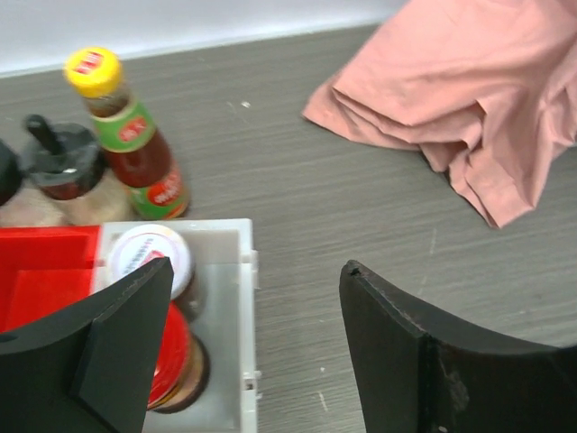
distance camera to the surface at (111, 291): 10 cm
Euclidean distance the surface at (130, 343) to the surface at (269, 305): 26 cm
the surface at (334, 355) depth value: 34 cm
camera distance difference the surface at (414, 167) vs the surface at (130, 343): 33 cm
